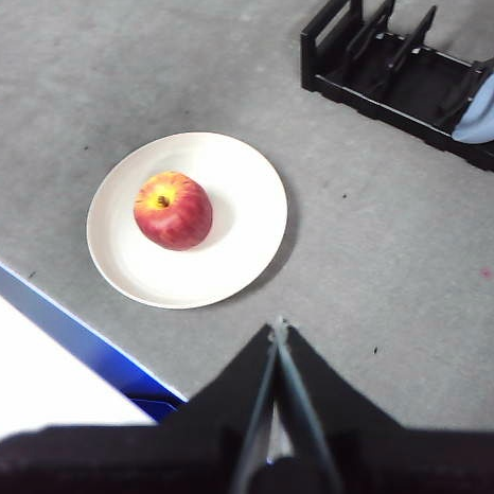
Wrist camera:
**For a two-finger grasp, how wide is the apple?
[A] 3.6 centimeters
[B] 7.3 centimeters**
B

**depth from camera for the apple
[A] 23.1 centimeters
[B] 43.3 centimeters**
B

